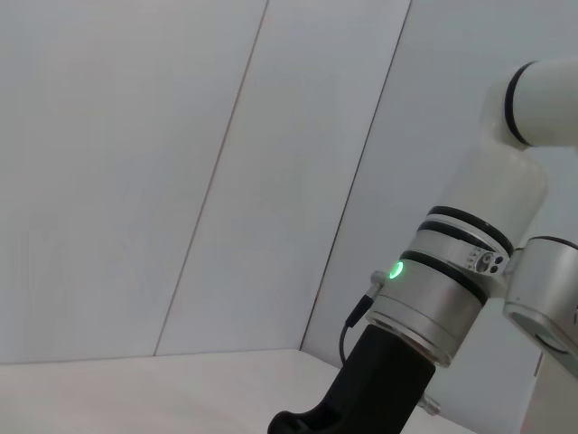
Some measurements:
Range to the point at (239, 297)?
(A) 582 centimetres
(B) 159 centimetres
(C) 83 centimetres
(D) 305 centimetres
C

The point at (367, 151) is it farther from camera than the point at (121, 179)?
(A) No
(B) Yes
B

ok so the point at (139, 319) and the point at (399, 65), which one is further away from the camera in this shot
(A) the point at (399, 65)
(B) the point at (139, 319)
A

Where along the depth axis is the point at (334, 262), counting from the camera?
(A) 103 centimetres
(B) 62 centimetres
A

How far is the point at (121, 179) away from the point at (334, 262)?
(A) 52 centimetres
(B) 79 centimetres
A

